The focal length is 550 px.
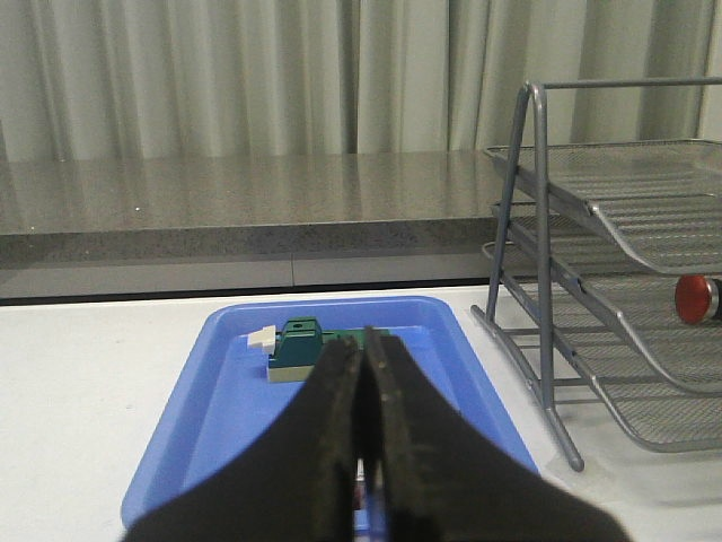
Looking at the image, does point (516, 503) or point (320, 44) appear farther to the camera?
point (320, 44)

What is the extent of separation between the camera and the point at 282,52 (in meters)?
1.176

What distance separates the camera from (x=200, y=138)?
1.237 metres

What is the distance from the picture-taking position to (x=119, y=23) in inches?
45.38

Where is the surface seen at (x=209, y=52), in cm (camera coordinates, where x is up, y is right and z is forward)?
(40.2, -31.7, 115.8)

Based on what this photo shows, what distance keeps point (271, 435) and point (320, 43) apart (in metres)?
1.197

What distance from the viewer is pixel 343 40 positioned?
1187mm

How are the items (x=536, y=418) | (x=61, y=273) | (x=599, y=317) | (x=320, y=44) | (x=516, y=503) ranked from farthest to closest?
(x=320, y=44) → (x=61, y=273) → (x=536, y=418) → (x=599, y=317) → (x=516, y=503)

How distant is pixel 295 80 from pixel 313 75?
42 mm

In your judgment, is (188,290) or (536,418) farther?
(188,290)

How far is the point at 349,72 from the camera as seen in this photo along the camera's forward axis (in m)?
1.222

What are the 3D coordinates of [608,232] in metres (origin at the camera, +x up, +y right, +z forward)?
(0.009, 0.160, 0.360)

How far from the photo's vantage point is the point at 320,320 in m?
0.618

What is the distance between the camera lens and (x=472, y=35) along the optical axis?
1.182 metres

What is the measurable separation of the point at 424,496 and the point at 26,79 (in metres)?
1.390

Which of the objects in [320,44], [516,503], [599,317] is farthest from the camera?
[320,44]

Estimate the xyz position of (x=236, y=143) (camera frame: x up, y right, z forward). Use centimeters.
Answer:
(23.0, -28.4, 125.4)

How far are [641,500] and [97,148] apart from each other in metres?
1.222

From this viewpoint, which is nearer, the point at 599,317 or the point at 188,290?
the point at 599,317

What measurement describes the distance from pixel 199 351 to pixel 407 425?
479 mm

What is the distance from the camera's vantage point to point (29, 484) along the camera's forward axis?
1.320 feet

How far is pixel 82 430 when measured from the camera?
0.462m

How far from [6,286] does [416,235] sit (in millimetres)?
527
